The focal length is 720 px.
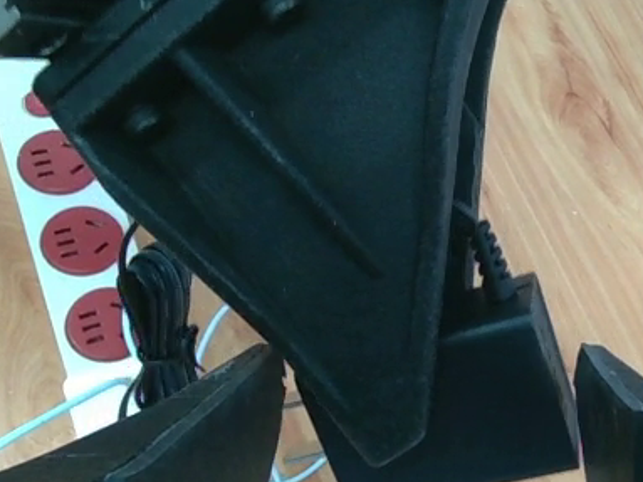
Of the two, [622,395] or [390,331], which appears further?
[390,331]

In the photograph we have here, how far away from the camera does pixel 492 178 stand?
47.5 centimetres

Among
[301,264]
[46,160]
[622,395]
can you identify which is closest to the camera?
[622,395]

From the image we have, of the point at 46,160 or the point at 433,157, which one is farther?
the point at 46,160

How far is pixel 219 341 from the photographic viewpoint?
399mm

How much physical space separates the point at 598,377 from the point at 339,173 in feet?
0.18

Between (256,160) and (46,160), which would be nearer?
(256,160)

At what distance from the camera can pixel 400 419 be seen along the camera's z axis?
131mm

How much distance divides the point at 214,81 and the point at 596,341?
0.39 metres

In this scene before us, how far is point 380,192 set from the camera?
120 millimetres

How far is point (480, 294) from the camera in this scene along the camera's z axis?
137 mm

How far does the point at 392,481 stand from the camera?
0.14 metres

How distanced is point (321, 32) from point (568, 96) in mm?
453

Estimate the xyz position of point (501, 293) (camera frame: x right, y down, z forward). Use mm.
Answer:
(34, 10, 134)

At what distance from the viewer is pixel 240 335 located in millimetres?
403

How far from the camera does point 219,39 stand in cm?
11.4

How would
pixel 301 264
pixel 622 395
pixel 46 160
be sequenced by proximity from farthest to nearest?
1. pixel 46 160
2. pixel 301 264
3. pixel 622 395

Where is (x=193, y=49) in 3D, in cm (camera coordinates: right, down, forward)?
(-1.8, -2.8, 11.3)

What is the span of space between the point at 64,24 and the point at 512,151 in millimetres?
414

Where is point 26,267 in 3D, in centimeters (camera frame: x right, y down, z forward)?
(-14.6, 1.4, 39.8)

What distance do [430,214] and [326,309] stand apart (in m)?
0.03

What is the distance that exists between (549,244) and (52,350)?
0.30m

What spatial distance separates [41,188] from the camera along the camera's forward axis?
1.261ft
